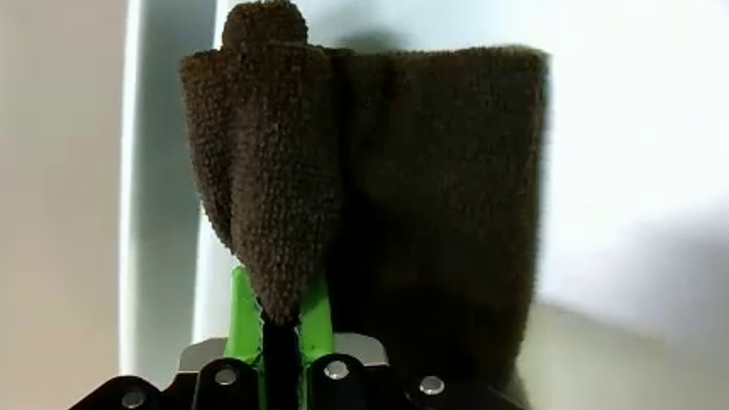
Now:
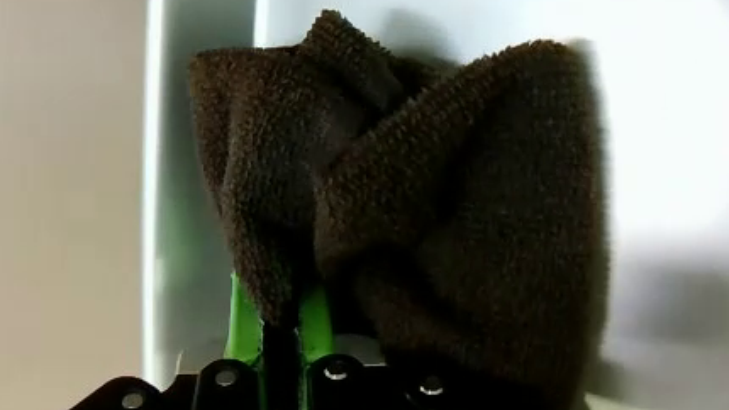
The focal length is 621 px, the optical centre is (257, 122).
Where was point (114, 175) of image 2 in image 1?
[108, 180]
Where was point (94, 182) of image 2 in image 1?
[92, 185]
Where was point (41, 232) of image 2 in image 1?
[47, 227]
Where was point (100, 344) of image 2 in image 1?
[97, 325]
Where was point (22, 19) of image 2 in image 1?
[31, 39]
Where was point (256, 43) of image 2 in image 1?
hidden
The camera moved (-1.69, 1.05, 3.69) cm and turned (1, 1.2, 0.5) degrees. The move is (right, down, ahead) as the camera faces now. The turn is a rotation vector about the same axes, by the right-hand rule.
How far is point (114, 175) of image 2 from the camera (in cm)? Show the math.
Same point in image 1: (108, 180)
Lens distortion: small
With the camera's turn undone = (108, 180) rotated by (-1, -1.2, -0.5) degrees = (94, 193)
Parallax in x = 94 - 114 = -20 px
Pixels from centre = 94 - 257 = -163 px
Depth = (focal length · move right - pixels from centre · move ahead) / parallax = (621 · (-1.69) - (-163) · 3.69) / (-20) = (-1049.49 - (-601.47)) / (-20) = -448.02 / (-20) = 22.4 cm
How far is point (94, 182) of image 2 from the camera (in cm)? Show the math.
Same point in image 1: (92, 185)
Lens distortion: small
With the camera's turn undone = (92, 185) rotated by (-1, -1.2, -0.5) degrees = (78, 198)
Parallax in x = 78 - 94 = -16 px
Pixels from centre = 78 - 257 = -179 px
Depth = (focal length · move right - pixels from centre · move ahead) / parallax = (621 · (-1.69) - (-179) · 3.69) / (-16) = (-1049.49 - (-660.51)) / (-16) = -388.98 / (-16) = 24.3 cm
